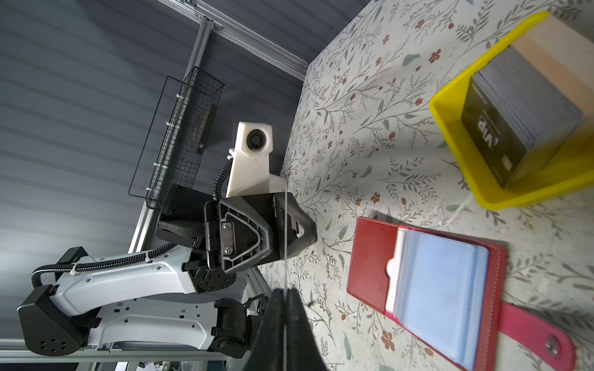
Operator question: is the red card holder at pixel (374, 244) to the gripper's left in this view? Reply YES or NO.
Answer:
NO
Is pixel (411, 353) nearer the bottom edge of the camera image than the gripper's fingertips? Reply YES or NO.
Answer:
YES
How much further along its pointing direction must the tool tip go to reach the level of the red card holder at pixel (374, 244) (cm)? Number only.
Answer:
15.4
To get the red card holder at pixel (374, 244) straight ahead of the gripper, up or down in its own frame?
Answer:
down
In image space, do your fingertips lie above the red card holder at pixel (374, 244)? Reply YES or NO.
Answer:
NO
